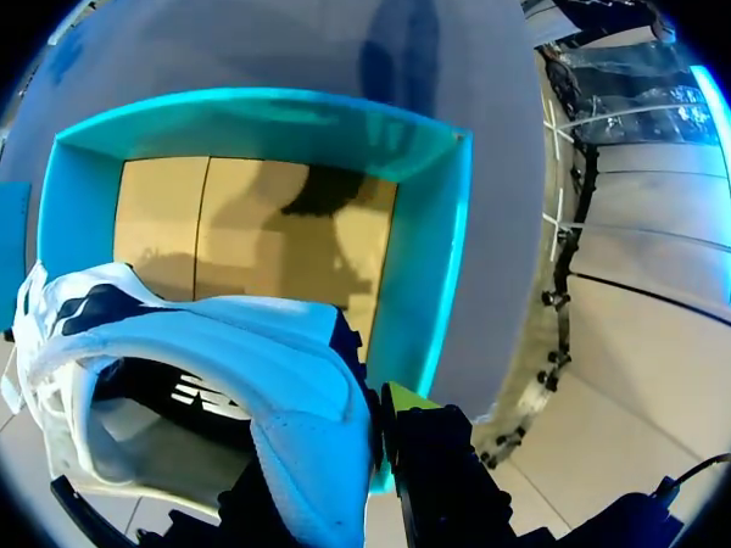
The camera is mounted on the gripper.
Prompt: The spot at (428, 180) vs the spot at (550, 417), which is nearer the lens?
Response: spot at (428, 180)

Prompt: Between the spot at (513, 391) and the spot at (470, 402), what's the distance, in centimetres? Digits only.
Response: 146.3

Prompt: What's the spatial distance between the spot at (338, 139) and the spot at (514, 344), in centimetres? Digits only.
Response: 36.7

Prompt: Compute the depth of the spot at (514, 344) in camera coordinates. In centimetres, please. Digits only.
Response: 34.1

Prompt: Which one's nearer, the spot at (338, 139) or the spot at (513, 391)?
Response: spot at (338, 139)

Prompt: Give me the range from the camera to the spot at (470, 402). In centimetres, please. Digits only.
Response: 34.1

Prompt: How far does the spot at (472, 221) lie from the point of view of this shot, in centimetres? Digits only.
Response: 29.7

